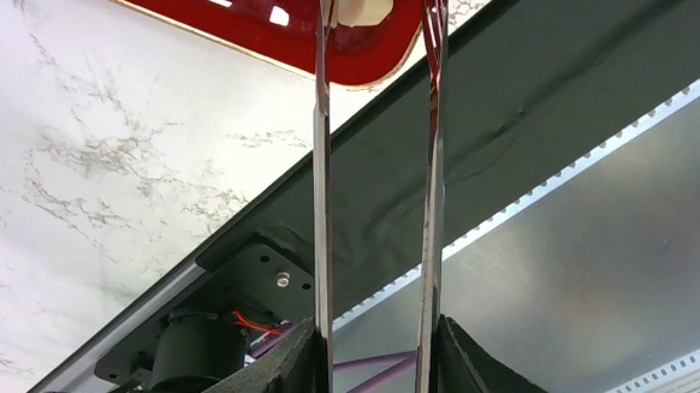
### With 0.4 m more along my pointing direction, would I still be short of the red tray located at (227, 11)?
Nope.

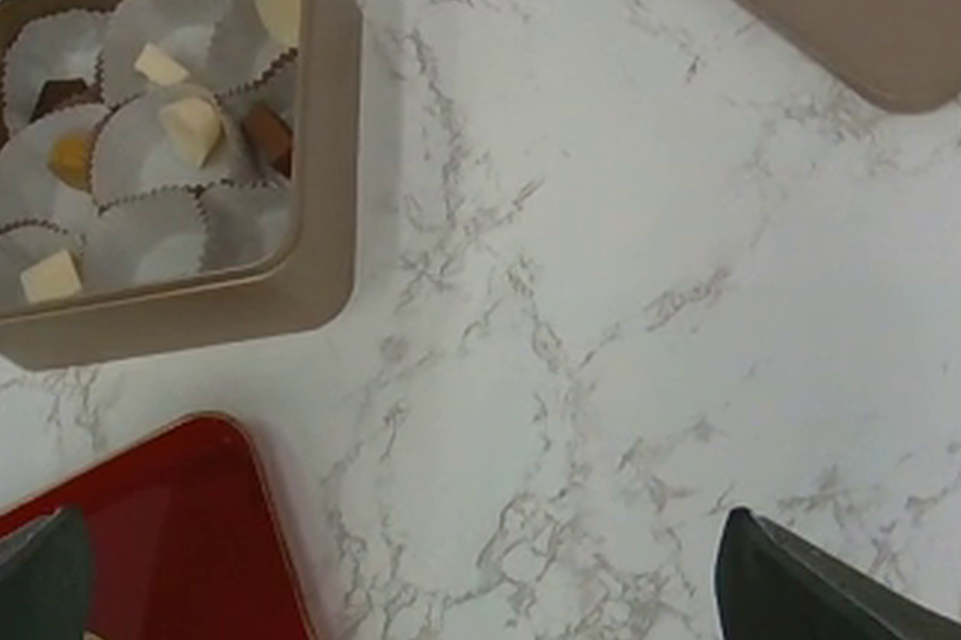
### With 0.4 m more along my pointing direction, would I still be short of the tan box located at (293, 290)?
Nope.

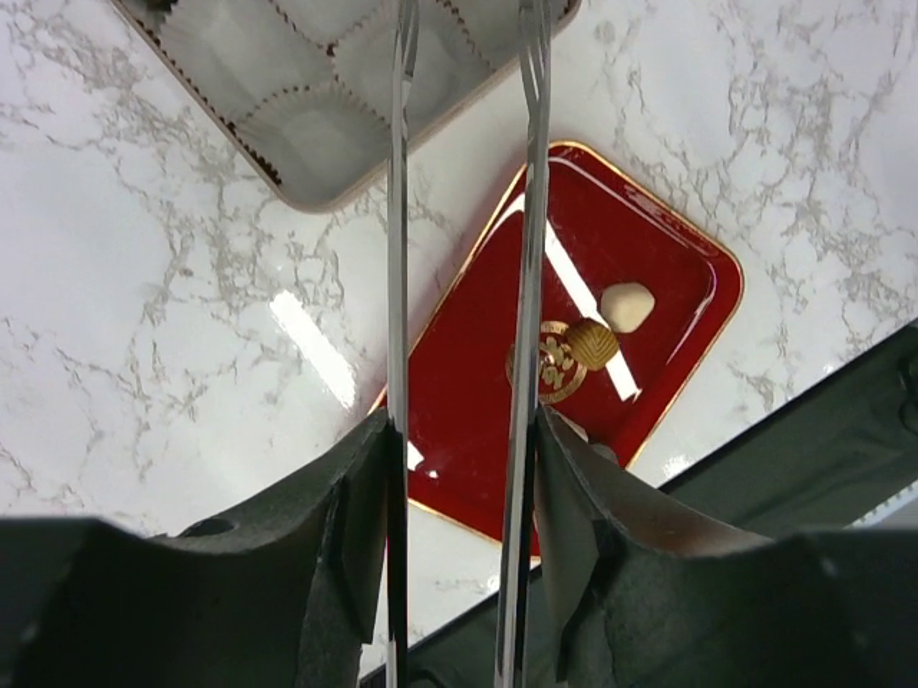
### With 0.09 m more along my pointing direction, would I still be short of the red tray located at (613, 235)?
Yep.

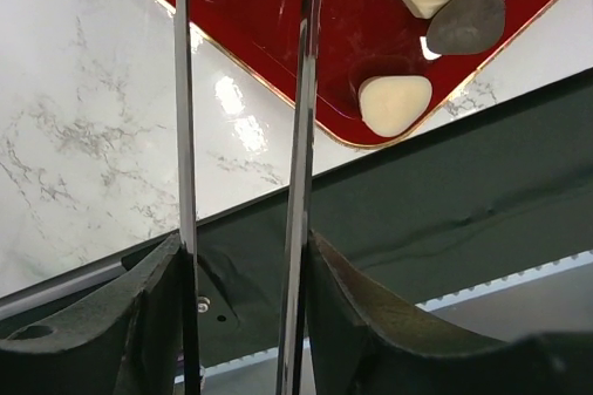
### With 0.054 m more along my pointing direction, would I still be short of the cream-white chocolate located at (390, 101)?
Yep.

